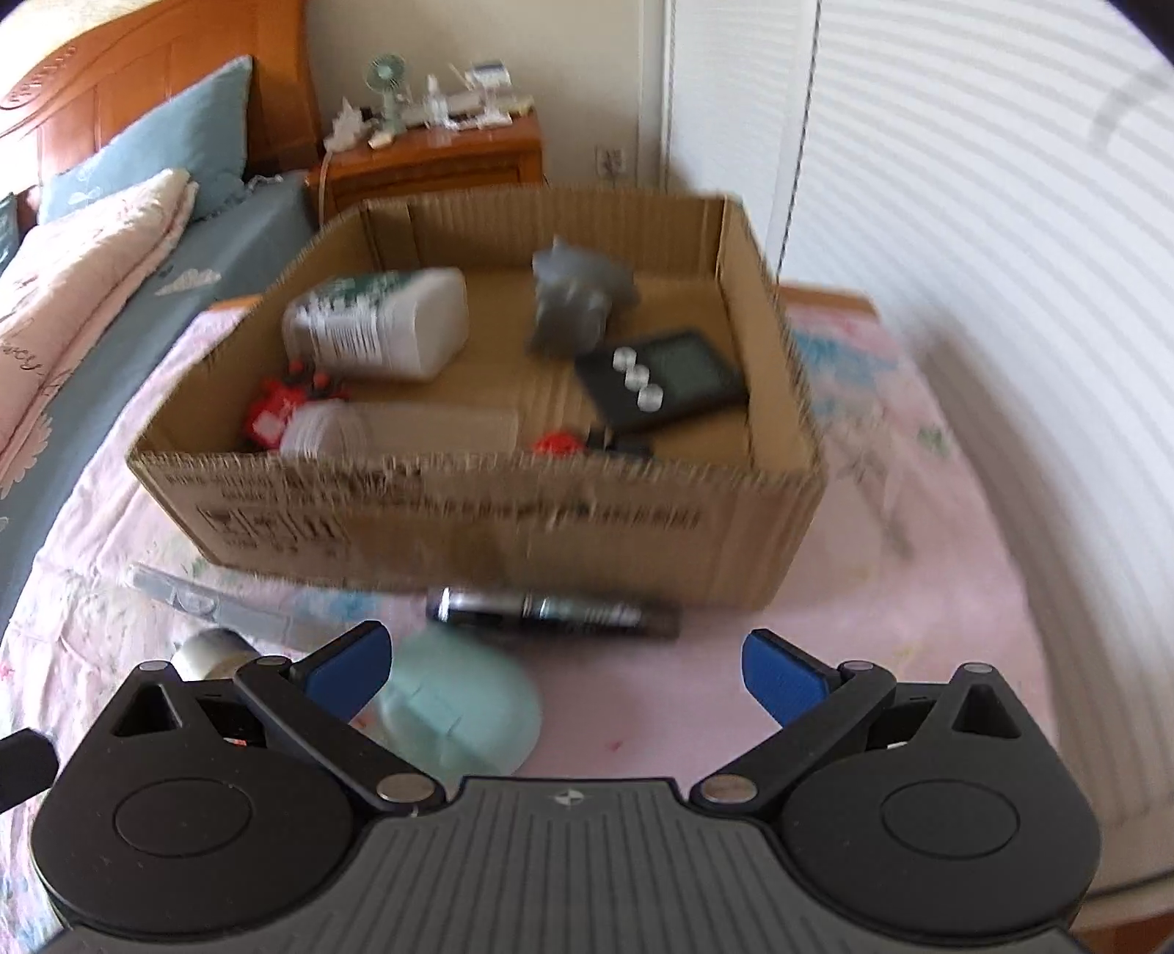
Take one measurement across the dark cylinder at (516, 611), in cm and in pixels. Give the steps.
Actual size ≈ 8.6 cm
Edge pixels: (426, 605), (678, 622)
Size in the image = √((678 − 426)² + (622 − 605)²) = 253 px
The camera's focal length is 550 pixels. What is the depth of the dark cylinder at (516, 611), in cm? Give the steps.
Depth = focal length × actual size ÷ size in the image = 550 × 8.6 ÷ 253 = 18.7 cm
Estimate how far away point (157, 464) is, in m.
0.16
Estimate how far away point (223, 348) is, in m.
0.21
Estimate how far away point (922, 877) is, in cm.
3.7
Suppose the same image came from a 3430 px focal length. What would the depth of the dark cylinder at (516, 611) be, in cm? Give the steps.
Depth = focal length × actual size ÷ size in the image = 3430 × 8.6 ÷ 253 = 116.6 cm
